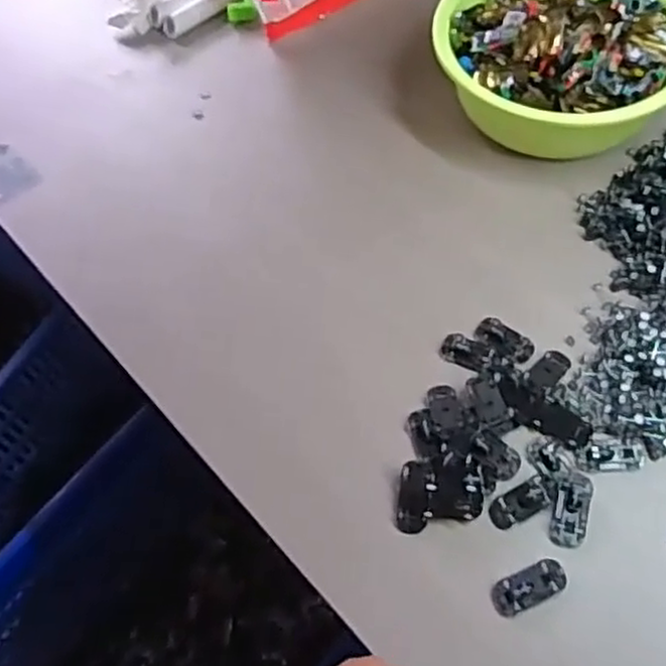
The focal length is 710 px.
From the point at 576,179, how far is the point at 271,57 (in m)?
0.477

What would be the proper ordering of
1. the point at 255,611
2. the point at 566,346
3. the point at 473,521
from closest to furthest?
1. the point at 473,521
2. the point at 566,346
3. the point at 255,611

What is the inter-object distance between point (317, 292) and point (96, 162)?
0.364 metres

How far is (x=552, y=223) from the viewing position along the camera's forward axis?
84.1cm

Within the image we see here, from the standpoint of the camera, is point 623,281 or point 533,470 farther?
point 623,281

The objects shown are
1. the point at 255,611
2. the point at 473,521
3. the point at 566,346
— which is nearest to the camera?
the point at 473,521

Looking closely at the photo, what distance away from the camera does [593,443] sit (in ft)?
2.307

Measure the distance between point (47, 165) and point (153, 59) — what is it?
23.4 centimetres

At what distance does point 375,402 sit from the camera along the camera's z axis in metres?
0.755

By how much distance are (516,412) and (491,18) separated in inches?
20.07

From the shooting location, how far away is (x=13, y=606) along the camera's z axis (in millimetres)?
1123

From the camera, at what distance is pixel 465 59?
849 millimetres

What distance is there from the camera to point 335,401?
761 millimetres

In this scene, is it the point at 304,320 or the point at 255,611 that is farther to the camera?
the point at 255,611

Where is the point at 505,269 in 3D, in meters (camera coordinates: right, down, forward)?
(0.204, -0.076, 0.815)

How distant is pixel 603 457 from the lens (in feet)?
2.284

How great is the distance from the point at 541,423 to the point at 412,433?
0.431 feet

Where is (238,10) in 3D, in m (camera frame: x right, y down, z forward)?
(-0.138, -0.484, 1.048)

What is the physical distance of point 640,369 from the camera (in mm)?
717

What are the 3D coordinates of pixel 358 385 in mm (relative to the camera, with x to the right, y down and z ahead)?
(30, 54, 769)

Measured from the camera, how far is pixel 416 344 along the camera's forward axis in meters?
0.783

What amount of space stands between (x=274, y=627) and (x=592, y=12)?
1.093 m

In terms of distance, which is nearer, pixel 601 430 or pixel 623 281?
pixel 601 430
